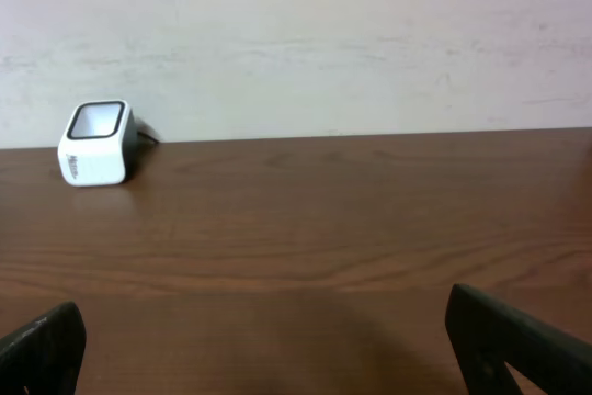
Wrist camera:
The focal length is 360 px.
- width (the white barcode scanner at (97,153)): 10.3 centimetres
